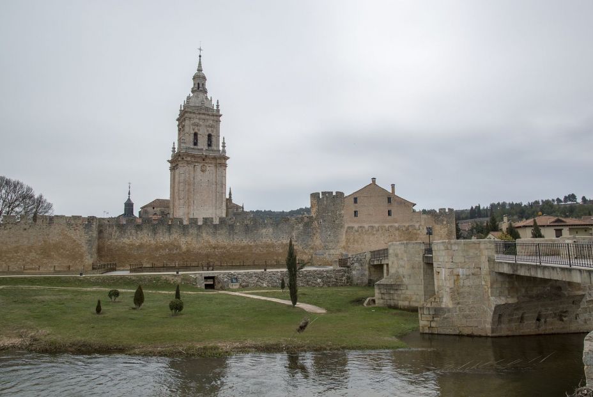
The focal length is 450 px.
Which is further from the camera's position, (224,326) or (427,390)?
(224,326)

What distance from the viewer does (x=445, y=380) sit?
44.8ft

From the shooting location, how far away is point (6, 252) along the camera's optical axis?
33406mm

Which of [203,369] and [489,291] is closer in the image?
[203,369]

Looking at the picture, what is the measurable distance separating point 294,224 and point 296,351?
24.9 m

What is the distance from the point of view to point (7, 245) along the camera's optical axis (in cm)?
3344

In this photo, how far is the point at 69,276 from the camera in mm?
29562

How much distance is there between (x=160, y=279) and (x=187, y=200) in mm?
27698

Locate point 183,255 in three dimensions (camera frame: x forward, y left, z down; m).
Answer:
(38.41, 9.79, 4.91)

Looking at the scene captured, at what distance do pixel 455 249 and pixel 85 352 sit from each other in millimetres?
15274

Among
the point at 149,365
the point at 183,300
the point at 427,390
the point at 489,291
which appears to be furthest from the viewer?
the point at 183,300

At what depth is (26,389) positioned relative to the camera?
1295cm

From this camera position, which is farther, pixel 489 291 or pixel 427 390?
pixel 489 291

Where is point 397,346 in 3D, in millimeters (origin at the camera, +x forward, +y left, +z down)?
(17266, -3928, 5725)

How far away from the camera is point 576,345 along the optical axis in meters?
17.7

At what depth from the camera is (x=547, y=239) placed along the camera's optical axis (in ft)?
63.2

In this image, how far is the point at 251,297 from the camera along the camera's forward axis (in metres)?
26.6

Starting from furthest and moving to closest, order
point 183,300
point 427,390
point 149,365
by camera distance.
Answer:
point 183,300 → point 149,365 → point 427,390

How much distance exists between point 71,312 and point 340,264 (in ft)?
69.3

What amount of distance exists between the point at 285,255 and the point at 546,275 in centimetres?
2756

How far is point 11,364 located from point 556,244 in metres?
19.0

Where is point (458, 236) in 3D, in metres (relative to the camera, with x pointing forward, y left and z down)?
(70.19, -25.54, 5.94)

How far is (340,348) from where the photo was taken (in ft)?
55.7
